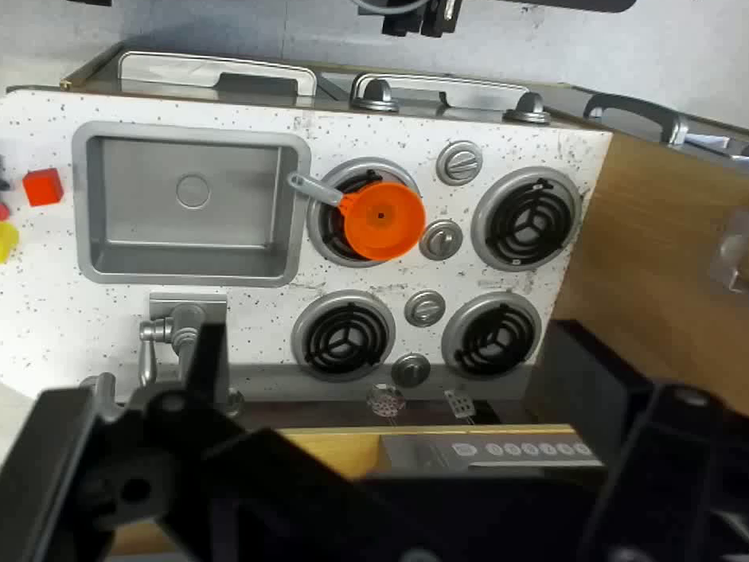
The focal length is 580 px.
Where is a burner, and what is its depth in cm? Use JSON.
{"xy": [344, 328], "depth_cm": 72.8}
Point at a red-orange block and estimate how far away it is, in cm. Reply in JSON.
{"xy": [44, 189], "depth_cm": 58.3}
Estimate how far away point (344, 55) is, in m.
1.116
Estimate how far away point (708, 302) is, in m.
0.543
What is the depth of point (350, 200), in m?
0.625
